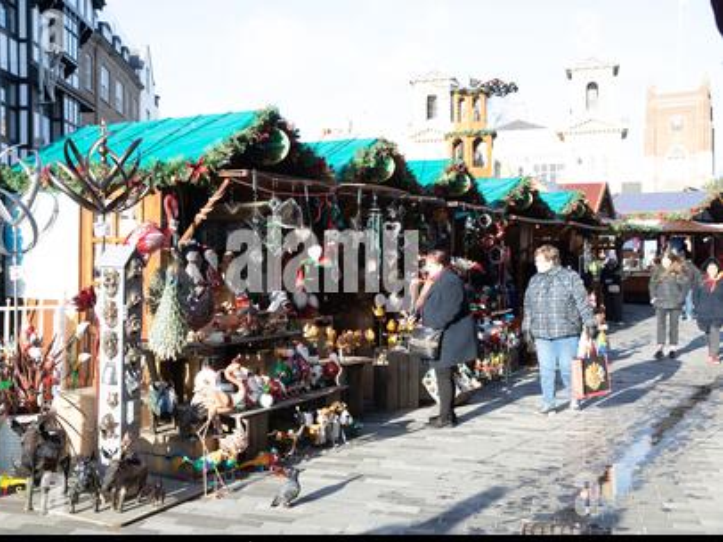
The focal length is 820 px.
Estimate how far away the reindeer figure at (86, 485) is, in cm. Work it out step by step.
Edge pixels: (92, 456), (93, 511)
Actual size ≈ 34.8 cm
Size in the image = sqrt((93 - 92)^2 + (511 - 456)^2) = 55 px
Depth = focal length * actual size / size in the image = 820 * 34.8 / 55 = 518.8 cm
